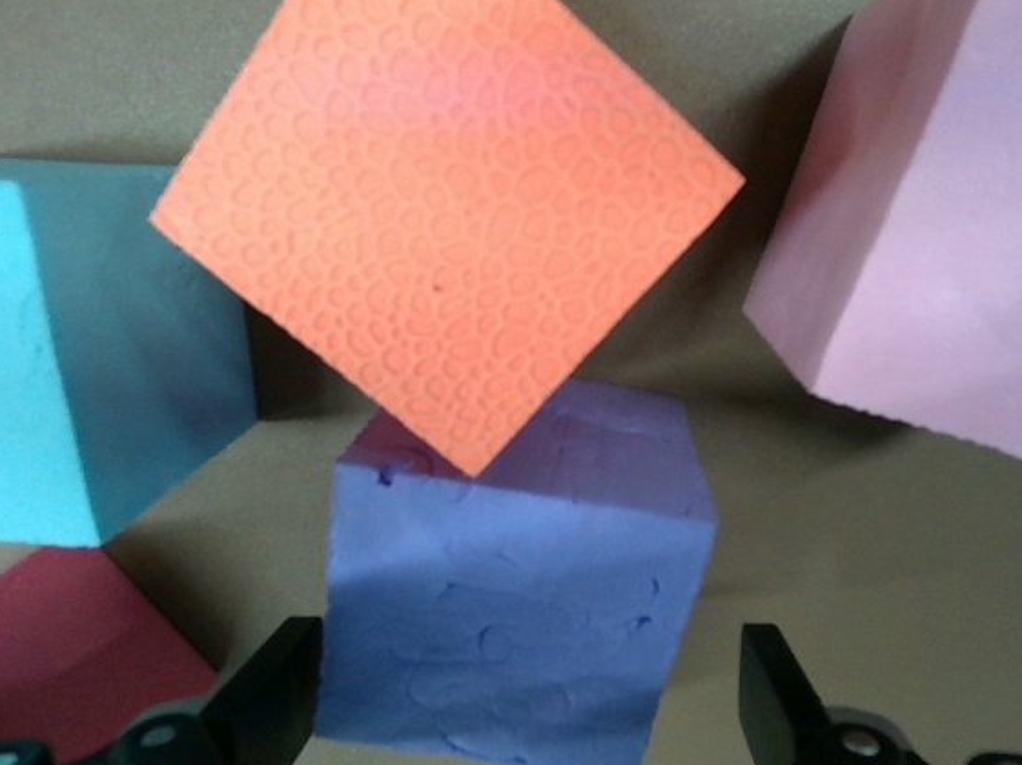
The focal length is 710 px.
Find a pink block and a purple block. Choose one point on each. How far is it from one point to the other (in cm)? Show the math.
Pink block: at (955, 283), depth ≈ 9.2 cm
Purple block: at (505, 622), depth ≈ 11.9 cm
Gap across the image ≈ 8.2 cm
Depth gap = 11.9 - 9.2 = 2.7 cm
Distance = √(gap across the image² + depth gap²) = √(8.2² + 2.7²) = 8.6 cm
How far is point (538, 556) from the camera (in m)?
0.115
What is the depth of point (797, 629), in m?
0.185
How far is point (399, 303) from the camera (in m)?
0.099
